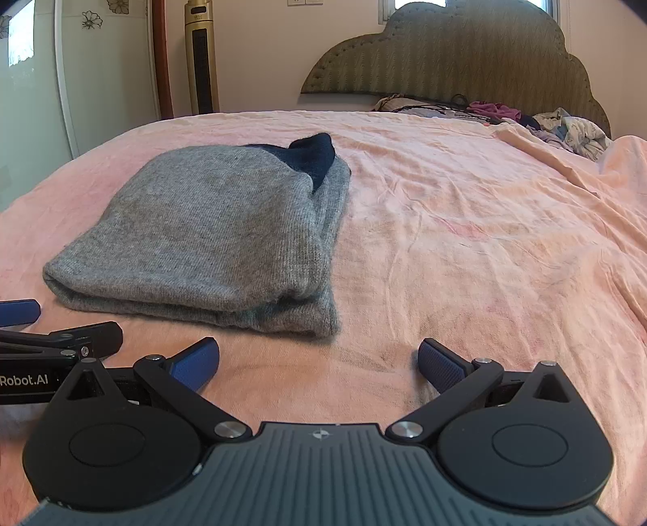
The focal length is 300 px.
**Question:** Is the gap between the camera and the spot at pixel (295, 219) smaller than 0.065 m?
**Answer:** No

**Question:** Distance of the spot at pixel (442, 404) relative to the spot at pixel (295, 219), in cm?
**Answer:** Approximately 11.8 cm

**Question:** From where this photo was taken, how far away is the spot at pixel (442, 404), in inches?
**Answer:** Approximately 2.6 in

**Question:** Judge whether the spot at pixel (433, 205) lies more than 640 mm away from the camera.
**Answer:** No

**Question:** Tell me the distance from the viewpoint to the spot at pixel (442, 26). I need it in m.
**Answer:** Approximately 1.033 m

